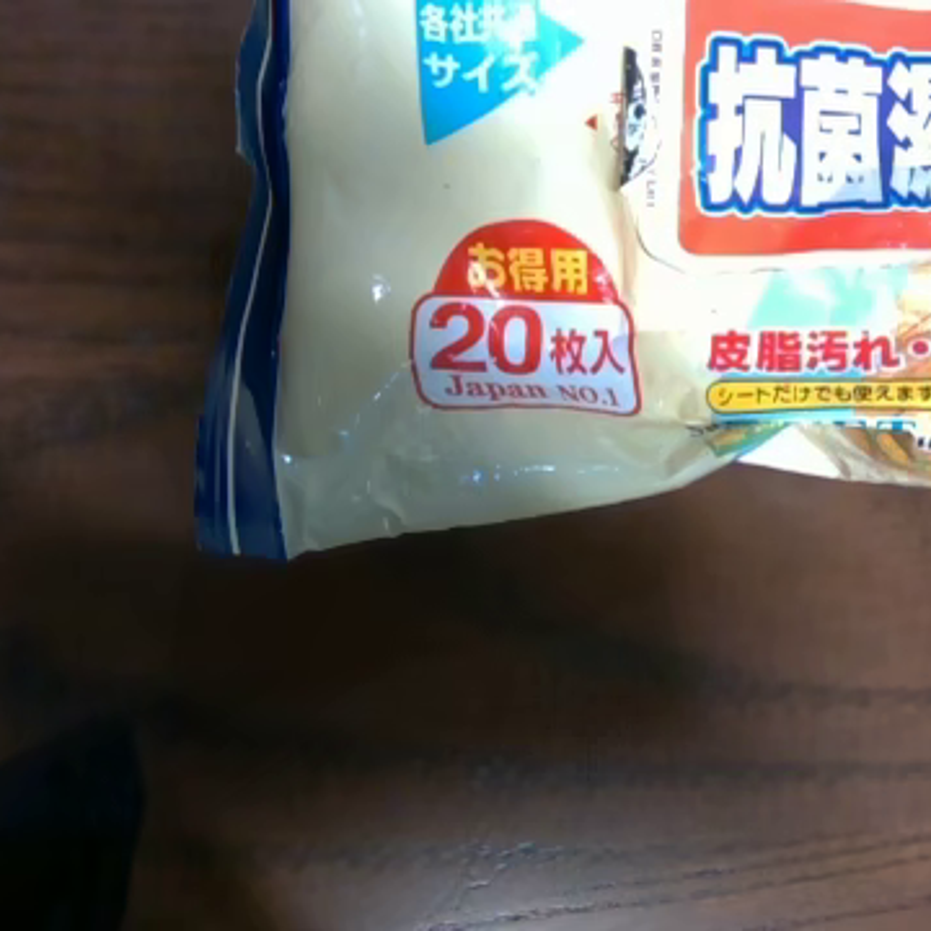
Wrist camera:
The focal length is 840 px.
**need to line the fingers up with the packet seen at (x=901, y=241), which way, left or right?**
Right, no doubt.

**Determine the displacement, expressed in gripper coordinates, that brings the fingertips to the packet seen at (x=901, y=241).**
Shift 2.3in right, 1.8in up and 2.5in forward.

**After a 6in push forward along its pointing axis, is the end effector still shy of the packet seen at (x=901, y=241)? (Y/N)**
N

